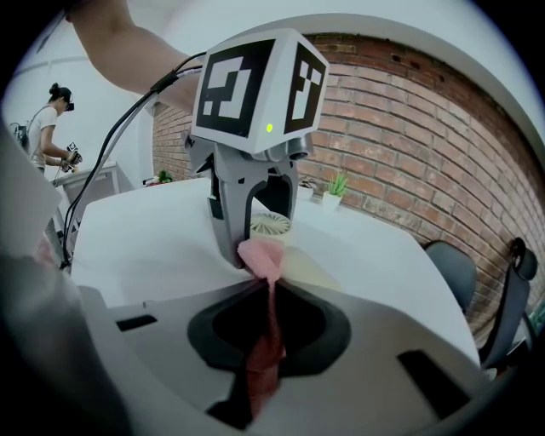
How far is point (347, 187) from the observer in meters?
0.412

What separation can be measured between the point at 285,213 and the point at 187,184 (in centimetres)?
36.2

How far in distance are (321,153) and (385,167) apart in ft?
0.742

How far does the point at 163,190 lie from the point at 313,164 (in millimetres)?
499

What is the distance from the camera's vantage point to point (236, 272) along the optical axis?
130 millimetres

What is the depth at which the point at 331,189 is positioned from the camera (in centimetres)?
35.8

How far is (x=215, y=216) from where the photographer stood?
4.31 inches

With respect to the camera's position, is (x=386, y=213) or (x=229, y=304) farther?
(x=386, y=213)

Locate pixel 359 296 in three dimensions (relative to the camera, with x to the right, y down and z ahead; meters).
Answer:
(0.101, 0.094, 0.117)

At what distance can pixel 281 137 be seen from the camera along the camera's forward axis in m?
0.070

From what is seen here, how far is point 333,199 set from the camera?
0.347 metres

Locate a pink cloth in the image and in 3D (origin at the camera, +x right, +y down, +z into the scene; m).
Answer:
[262,256], at (-0.009, 0.039, 0.117)

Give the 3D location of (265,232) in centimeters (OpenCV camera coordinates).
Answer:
(-0.8, 2.0, 14.0)

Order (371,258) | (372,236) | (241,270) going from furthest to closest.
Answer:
(372,236)
(371,258)
(241,270)

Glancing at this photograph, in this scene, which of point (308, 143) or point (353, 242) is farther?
point (353, 242)

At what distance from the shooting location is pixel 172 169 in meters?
1.003

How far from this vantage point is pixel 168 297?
0.086 m

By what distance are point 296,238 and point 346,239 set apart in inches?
4.17
